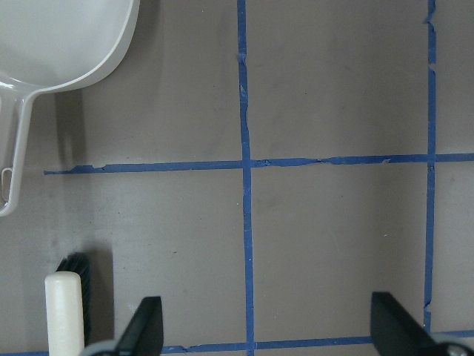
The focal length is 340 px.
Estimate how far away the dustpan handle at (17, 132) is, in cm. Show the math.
Actual span: about 12.2 cm
Edge pixels: (17, 92), (17, 205)
Span in pixels = 205 - 92 = 113 px
Distance from the camera = focal length * actual span / span in pixels = 340 * 12.2 / 113 = 36.7 cm
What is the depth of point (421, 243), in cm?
45.0
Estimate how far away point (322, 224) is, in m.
0.443
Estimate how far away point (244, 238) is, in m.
0.441
